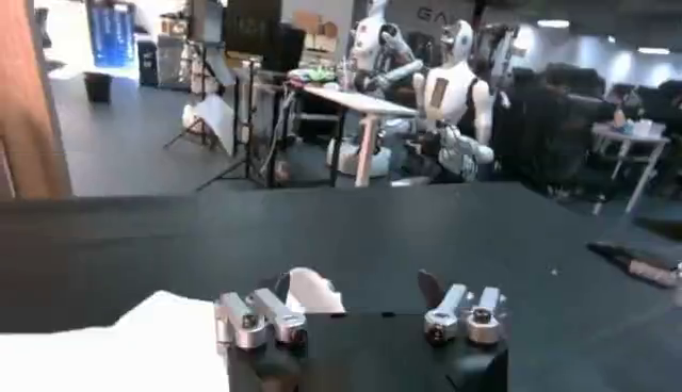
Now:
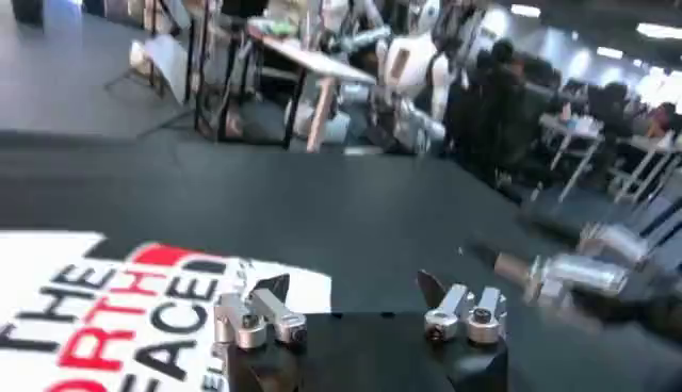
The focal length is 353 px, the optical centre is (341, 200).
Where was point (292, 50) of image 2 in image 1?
[332, 94]
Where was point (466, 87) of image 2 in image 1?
[507, 107]
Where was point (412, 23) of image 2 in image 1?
[447, 54]
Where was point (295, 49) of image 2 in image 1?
[335, 92]
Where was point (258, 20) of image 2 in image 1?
[297, 71]
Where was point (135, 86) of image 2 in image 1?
[189, 144]
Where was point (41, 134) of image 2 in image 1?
[148, 197]
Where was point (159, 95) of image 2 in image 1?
[211, 150]
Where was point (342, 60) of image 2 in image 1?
[378, 96]
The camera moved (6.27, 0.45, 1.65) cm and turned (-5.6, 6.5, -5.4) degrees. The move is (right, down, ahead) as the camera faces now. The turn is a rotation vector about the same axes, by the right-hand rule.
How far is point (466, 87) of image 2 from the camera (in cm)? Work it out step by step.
Match in image 1: (507, 107)
Lens distortion: small
With the camera's turn undone = (507, 107) rotated by (5.6, -6.5, 5.4) degrees = (474, 89)
Disparity in x = 474 - 466 = 8 px, too small to triangulate
Depth by eye ~ 248.1 cm
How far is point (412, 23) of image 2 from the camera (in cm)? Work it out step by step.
Match in image 1: (447, 54)
Lens distortion: small
With the camera's turn undone = (447, 54) rotated by (5.6, -6.5, 5.4) degrees = (423, 26)
Disparity in x = 423 - 412 = 11 px
Pixels from centre = 423 - 341 = 82 px
Depth = (focal length * move right - pixels from centre * move ahead) / disparity = (353 * 6.27 - 82 * 1.65) / 11 = (2213.31 - 135.3) / 11 = 2078.01 / 11 = 188.9 cm
